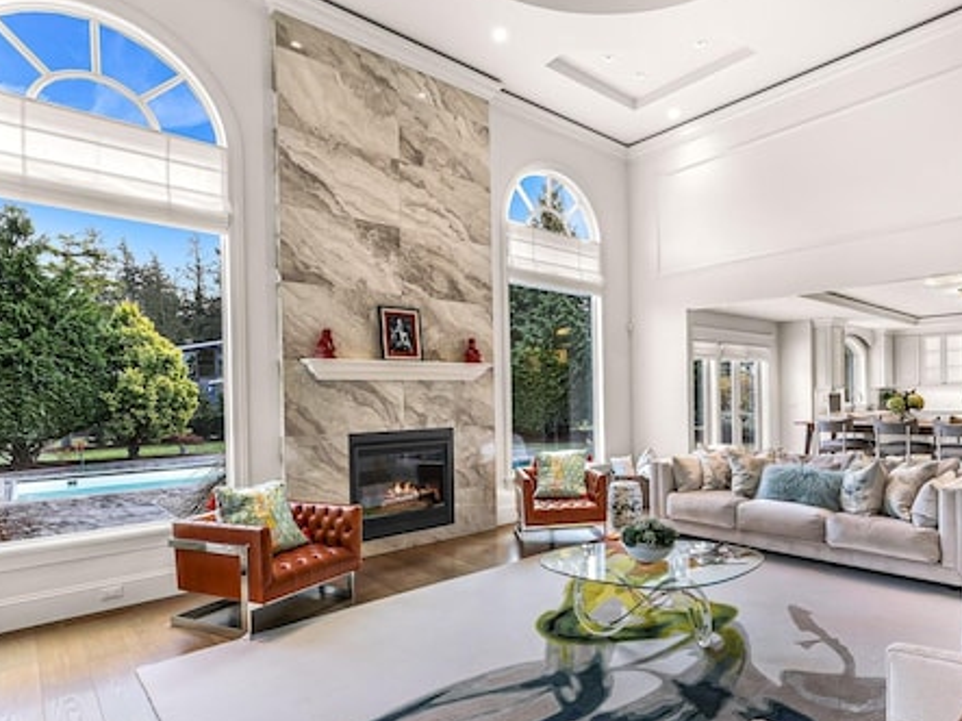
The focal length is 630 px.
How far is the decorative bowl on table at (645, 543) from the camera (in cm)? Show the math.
Endpoints: (619, 539), (677, 539)
True span ≈ 33.0 cm
Span in the image = 677 - 619 = 58 px
Distance = focal length · true span / span in the image = 630 · 33.0 / 58 = 358.4 cm
